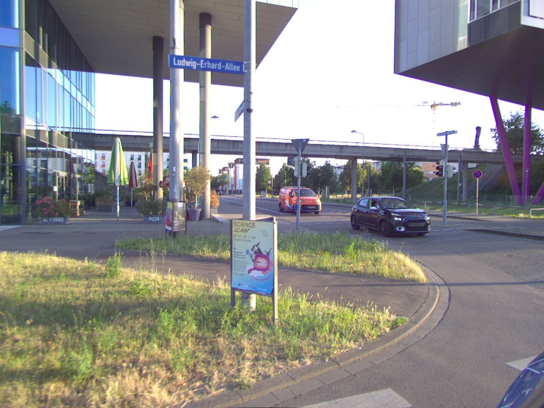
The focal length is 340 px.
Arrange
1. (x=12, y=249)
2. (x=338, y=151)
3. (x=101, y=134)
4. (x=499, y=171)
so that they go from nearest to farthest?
1. (x=12, y=249)
2. (x=101, y=134)
3. (x=338, y=151)
4. (x=499, y=171)

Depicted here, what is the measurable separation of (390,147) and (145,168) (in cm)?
3388

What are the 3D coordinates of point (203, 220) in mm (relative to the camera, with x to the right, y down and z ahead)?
(-3525, 812, 17332)

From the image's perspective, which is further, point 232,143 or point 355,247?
point 232,143

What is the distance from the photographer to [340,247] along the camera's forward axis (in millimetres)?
9476

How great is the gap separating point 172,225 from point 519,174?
54790mm

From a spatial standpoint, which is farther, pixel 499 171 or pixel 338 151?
pixel 499 171

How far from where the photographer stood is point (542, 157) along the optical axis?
5158cm

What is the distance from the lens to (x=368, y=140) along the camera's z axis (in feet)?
141

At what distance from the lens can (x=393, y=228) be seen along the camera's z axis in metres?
12.3

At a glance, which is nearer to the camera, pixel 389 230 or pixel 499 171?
pixel 389 230

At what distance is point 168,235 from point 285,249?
415 cm

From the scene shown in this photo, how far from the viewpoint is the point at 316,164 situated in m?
63.2

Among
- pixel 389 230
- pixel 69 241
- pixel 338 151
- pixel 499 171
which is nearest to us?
pixel 69 241

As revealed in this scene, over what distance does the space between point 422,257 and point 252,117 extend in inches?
243

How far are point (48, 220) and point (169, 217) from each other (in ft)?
24.9

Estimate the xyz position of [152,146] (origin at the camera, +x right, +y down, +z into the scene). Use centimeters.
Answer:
(-740, -339, 2063)

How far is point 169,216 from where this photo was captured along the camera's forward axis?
1050cm

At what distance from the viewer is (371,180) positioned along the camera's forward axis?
200 ft

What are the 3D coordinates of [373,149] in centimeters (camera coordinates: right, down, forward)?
(1335, -691, 4448)

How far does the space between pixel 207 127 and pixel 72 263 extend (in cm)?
1246

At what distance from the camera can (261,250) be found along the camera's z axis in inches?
344

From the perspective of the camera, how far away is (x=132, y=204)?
99.9ft
